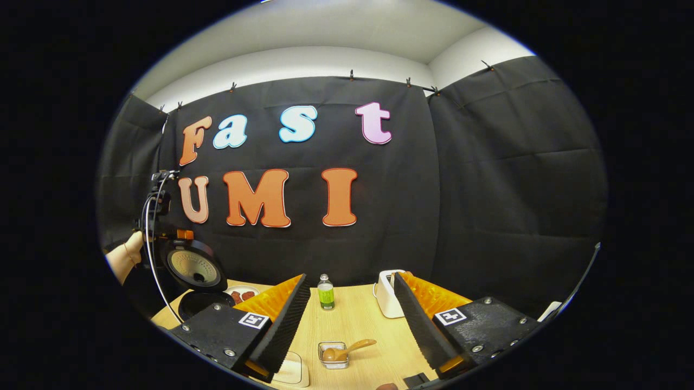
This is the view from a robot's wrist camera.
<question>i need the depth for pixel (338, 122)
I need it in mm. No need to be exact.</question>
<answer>about 836 mm</answer>
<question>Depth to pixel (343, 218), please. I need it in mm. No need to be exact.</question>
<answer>about 860 mm</answer>
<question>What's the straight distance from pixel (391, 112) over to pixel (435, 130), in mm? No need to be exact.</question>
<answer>about 314 mm</answer>
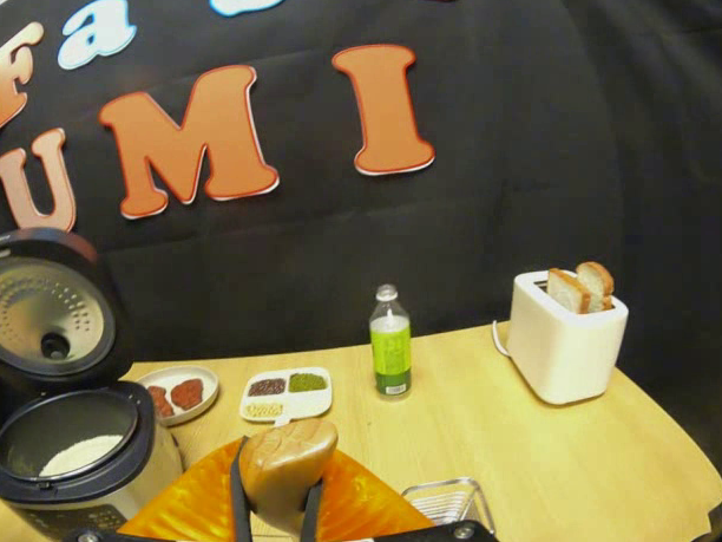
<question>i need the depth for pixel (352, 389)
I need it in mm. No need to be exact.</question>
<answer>about 652 mm</answer>
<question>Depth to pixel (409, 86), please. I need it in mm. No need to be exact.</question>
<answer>about 711 mm</answer>
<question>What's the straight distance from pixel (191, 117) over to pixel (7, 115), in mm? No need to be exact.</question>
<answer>about 584 mm</answer>
